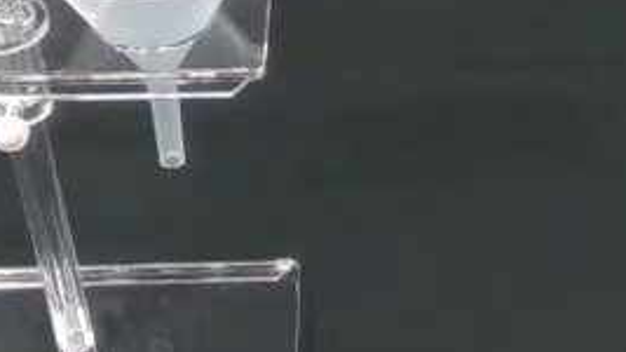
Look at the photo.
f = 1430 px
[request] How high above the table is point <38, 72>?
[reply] around 18.2 cm
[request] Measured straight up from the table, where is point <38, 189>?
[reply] around 10.4 cm
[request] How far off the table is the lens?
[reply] around 49.6 cm
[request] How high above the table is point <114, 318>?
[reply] around 0.0 cm
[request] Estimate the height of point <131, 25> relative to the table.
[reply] around 20.2 cm
